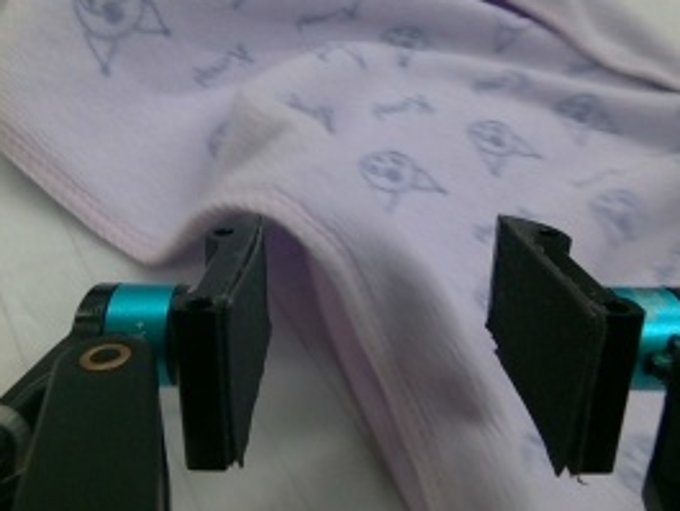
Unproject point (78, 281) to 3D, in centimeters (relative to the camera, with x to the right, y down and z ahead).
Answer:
(-6.3, 0.6, 13.3)

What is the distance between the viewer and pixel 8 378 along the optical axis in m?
0.116

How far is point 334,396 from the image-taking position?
13.6 centimetres

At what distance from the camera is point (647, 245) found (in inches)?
7.11

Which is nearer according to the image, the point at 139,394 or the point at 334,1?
the point at 139,394

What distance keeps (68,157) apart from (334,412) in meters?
0.092

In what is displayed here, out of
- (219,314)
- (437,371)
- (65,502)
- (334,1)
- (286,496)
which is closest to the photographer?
(65,502)

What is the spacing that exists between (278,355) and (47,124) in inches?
3.25

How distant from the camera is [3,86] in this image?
0.134 m

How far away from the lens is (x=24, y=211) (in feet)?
0.457

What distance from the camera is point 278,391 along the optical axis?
133 millimetres

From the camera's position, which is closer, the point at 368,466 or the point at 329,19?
the point at 368,466

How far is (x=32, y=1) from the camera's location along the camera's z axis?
132 mm

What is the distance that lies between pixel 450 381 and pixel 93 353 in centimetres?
5.7

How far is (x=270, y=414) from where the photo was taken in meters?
0.129

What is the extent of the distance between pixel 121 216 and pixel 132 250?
1.1cm

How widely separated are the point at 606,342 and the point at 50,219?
0.425ft

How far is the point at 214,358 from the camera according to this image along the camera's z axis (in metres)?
0.073

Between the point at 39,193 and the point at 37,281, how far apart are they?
2.7cm

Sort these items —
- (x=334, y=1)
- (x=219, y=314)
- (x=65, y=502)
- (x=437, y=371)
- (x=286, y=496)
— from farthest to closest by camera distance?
(x=334, y=1) → (x=286, y=496) → (x=437, y=371) → (x=219, y=314) → (x=65, y=502)

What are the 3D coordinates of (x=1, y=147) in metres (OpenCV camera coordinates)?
(-0.089, -0.028, 0.142)

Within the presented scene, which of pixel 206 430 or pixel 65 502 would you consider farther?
pixel 206 430

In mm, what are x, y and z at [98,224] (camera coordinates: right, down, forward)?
(-61, -8, 138)
